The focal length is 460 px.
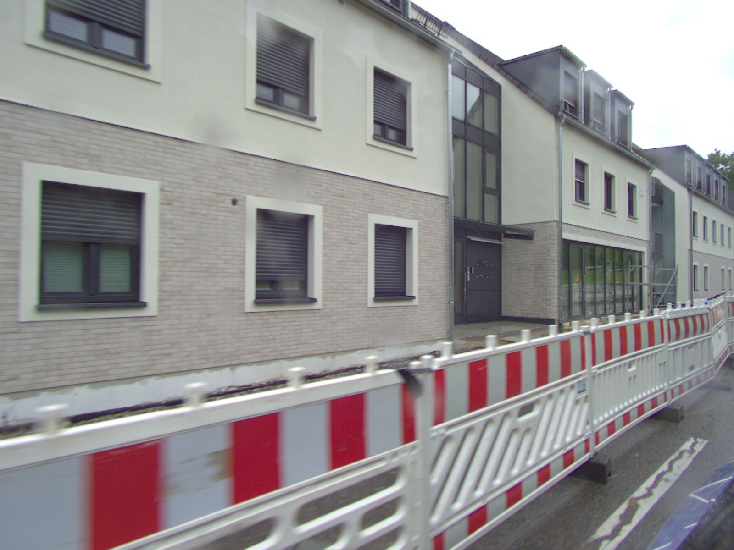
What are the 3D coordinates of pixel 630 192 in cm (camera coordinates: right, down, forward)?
(1013, -308, 1824)

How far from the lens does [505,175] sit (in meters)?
15.0

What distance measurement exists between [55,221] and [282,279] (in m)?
3.17

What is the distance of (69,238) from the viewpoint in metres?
5.04

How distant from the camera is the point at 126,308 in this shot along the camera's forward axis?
5.33 metres

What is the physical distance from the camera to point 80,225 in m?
5.09

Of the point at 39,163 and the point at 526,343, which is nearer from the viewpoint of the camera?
the point at 39,163

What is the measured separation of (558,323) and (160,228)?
11.7 metres

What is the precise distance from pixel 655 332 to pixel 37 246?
21.3 feet

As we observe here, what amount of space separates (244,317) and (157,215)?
1795 millimetres

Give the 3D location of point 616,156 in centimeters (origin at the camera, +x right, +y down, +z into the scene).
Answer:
(911, -418, 1727)

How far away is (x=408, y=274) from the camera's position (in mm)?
9261

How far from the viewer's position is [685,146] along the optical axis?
25853 mm

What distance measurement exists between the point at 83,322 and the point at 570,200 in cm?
1375

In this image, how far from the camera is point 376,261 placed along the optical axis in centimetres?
867

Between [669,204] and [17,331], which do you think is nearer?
[17,331]

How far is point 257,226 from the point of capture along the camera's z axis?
21.6 feet

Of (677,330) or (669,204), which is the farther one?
(669,204)

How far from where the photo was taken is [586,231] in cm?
1528

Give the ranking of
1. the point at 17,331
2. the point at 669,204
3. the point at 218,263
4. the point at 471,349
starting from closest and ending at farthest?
the point at 17,331, the point at 218,263, the point at 471,349, the point at 669,204

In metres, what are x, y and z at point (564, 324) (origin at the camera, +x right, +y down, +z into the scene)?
(5.77, 1.40, 13.79)

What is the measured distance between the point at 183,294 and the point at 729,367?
8748 millimetres

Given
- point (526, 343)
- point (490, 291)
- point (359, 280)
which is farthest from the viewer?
point (490, 291)
